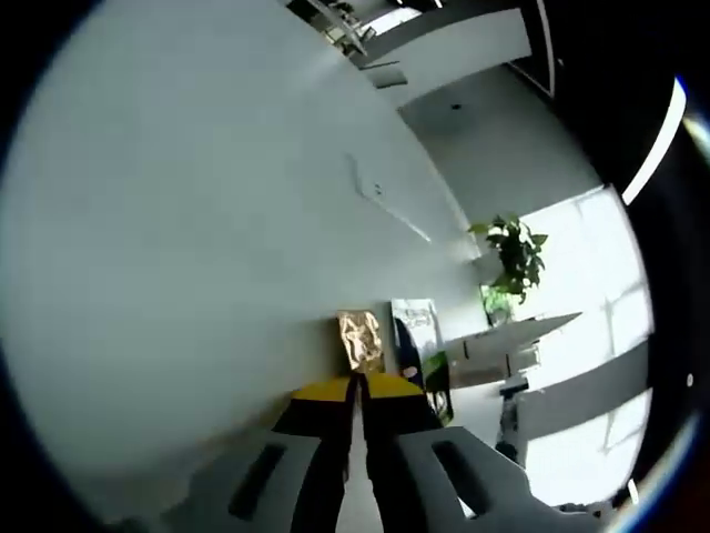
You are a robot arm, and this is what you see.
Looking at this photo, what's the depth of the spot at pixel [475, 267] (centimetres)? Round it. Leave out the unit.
92

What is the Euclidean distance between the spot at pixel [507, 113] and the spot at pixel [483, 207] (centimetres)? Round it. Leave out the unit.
140

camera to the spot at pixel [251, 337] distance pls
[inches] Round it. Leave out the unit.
3

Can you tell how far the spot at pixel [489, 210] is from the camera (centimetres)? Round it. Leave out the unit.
225

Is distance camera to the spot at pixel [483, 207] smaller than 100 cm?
no

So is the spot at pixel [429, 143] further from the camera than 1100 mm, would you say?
yes

